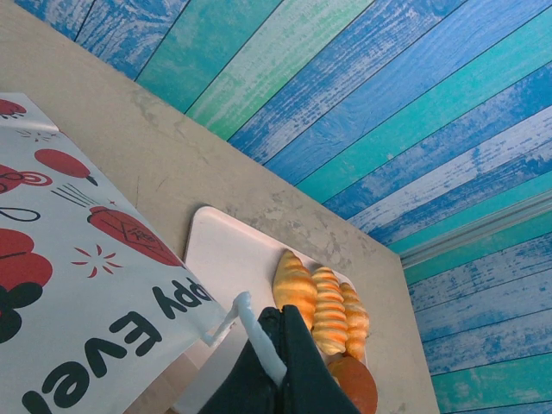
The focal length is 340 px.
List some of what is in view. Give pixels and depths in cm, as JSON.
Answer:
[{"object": "tray", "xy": [228, 254], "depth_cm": 49.6}]

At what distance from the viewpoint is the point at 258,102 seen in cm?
59.1

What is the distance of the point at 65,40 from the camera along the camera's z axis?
468mm

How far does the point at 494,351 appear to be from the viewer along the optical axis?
74.4 cm

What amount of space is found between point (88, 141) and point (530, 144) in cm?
79.9

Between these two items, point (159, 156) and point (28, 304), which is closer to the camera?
point (28, 304)

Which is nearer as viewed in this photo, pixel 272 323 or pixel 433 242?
pixel 272 323

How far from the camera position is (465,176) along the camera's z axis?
750 mm

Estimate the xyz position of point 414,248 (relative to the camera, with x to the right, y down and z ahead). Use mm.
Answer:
(397, 120, 974)

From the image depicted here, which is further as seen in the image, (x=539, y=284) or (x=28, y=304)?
(x=539, y=284)

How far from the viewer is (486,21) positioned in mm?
496

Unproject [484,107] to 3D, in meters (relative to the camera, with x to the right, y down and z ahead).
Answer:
(0.380, -0.184, 0.613)

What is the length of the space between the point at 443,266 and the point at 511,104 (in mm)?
469

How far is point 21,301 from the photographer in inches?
4.89

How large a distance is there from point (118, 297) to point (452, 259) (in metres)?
0.944

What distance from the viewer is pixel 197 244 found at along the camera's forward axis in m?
0.463

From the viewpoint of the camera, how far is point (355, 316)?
0.584 m

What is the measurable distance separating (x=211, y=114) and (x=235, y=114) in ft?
0.142
